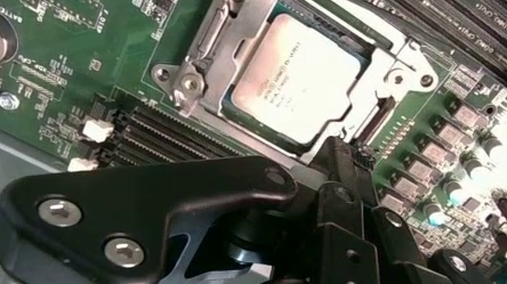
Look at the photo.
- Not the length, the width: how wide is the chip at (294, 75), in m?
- 0.043 metres
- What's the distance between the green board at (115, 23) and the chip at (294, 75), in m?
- 0.073 metres
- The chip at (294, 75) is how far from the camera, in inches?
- 7.0 inches
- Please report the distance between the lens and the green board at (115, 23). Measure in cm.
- 17.6 centimetres
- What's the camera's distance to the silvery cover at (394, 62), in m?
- 0.178 metres
